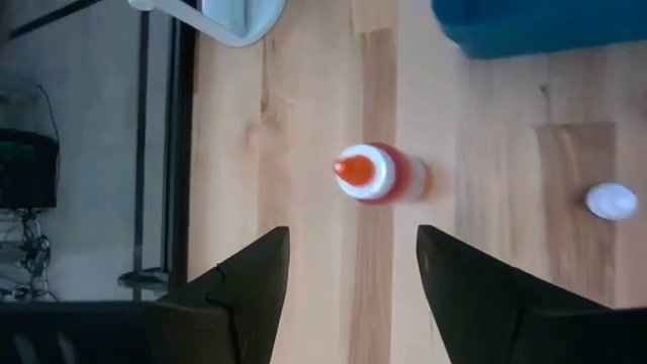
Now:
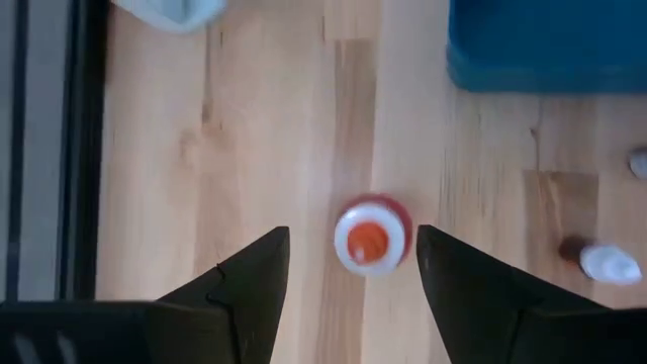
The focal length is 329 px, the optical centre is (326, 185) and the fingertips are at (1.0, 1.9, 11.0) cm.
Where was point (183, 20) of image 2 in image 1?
[245, 35]
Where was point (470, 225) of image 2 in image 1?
[486, 185]
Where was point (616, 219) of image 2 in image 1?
[636, 164]
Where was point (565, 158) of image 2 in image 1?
[578, 109]
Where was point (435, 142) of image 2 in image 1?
[450, 109]
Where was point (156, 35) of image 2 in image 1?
[226, 50]
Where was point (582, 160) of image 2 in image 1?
[596, 109]
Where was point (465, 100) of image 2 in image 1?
[478, 69]
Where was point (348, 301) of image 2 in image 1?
[379, 254]
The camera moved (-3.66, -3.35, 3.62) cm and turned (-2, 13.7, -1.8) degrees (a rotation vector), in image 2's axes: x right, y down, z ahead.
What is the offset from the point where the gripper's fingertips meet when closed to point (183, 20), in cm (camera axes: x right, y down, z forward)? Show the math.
Match in image 1: (245, 35)
Lens distortion: small
Corrected for the turn = (245, 35) rotated by (2, -13.7, 1.8) degrees = (158, 2)
Shift in x = 158 - 183 = -25 px
Pixels from centre = 158 - 326 = -168 px
Depth = (focal length * move right - pixels from centre * move ahead) / shift = (329 * (-3.66) - (-168) * 3.62) / (-25) = (-1204.14 - (-608.16)) / (-25) = -595.98 / (-25) = 23.8 cm
Right of the camera ≈ -10.4 cm
Down from the camera ≈ -12.1 cm
From the fingertips = (right, down, depth) - fingertips = (-10.4, -12.1, 23.8) - (1.0, 1.9, 11.0) = (-11.4, -14.0, 12.8) cm
Between the fingers? no
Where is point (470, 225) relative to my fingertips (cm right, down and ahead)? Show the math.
Match in image 1: (486, 185)
Lens distortion: small
Corrected for the turn = (486, 185) rotated by (2, -13.7, 1.8) degrees = (397, 177)
Shift in x = 397 - 470 = -73 px
Pixels from centre = 397 - 326 = 71 px
Depth = (focal length * move right - pixels from centre * move ahead) / shift = (329 * (-3.66) - 71 * 3.62) / (-73) = (-1204.14 - 257.02) / (-73) = -1461.16 / (-73) = 20.0 cm
Right of the camera ≈ 8.9 cm
Down from the camera ≈ 2.5 cm
From the fingertips = (right, down, depth) - fingertips = (8.9, 2.5, 20.0) - (1.0, 1.9, 11.0) = (7.9, 0.6, 9.0) cm
Between the fingers? no
